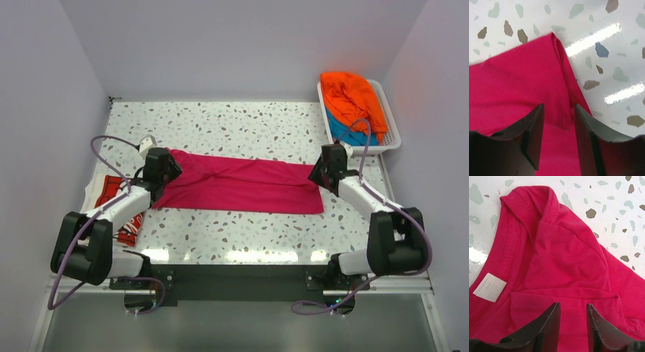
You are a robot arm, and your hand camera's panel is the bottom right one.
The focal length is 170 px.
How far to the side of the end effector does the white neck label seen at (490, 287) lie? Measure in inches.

Maybe 3.4 inches to the left.

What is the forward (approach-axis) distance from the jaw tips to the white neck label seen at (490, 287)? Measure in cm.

That'd be 2.7 centimetres.

